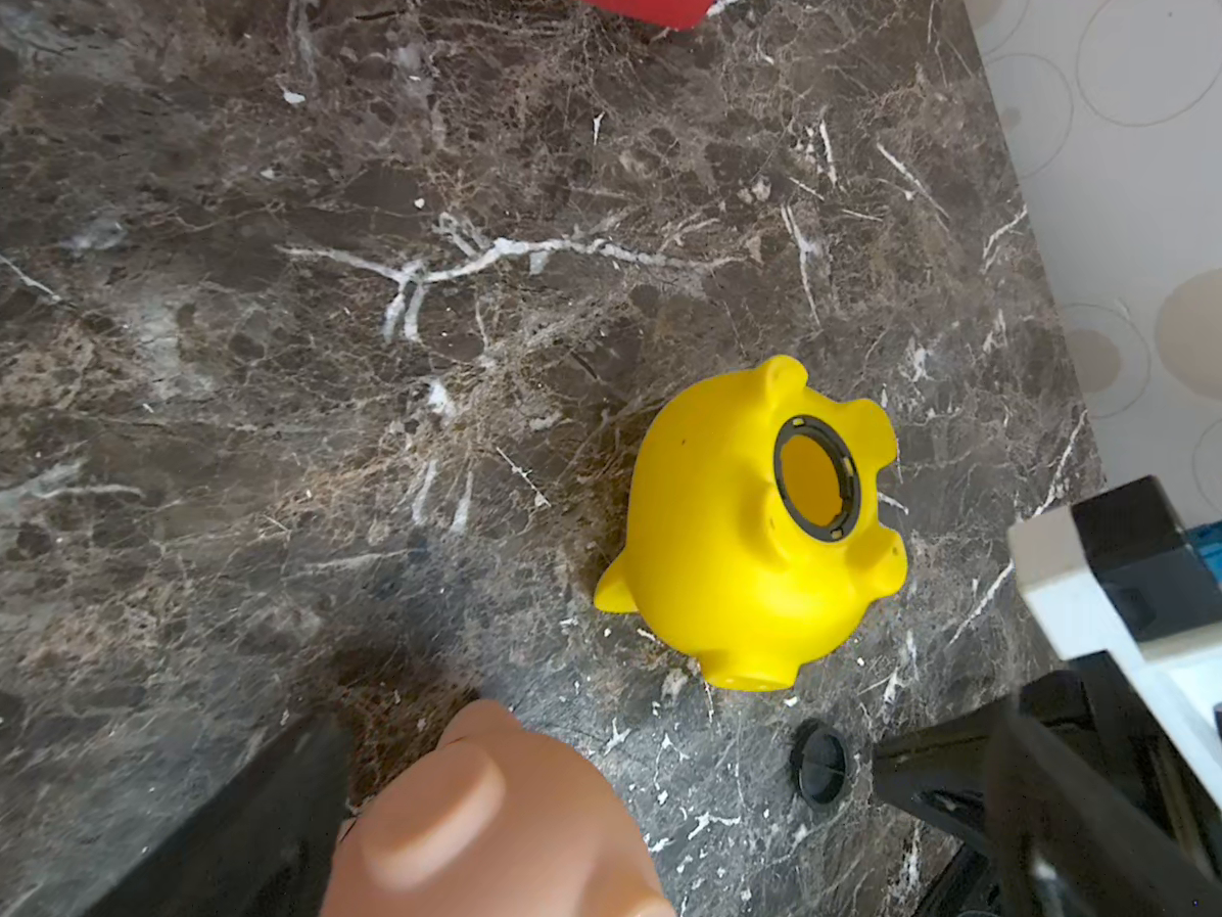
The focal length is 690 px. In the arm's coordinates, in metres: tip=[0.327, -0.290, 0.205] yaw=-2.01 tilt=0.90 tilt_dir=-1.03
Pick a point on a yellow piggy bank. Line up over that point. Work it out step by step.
Yellow piggy bank: at (757, 560)
Spot straight below the gripper: (359, 625)
Gap right in the picture ~ 0.106 m
Gap up in the picture ~ 0.021 m
Picture right, in the arm's axes = (cos(yaw), sin(yaw)) = (cos(-2.01), sin(-2.01)) = (-0.425, -0.905)
Picture up, in the arm's axes = (-sin(yaw), cos(yaw)) = (0.905, -0.425)
Move = gap right * picture right + gap up * picture up = 0.106 * (-0.425, -0.905) + 0.021 * (0.905, -0.425) = (-0.026, -0.105) m
New position = tip + move = (0.327, -0.290) + (-0.026, -0.105) = (0.301, -0.395) m
Length of the move = sqrt((-0.026)**2 + (-0.105)**2) = 0.108 m
Already lined up (within 0.02 m)? 0.108 >= 0.02, so no
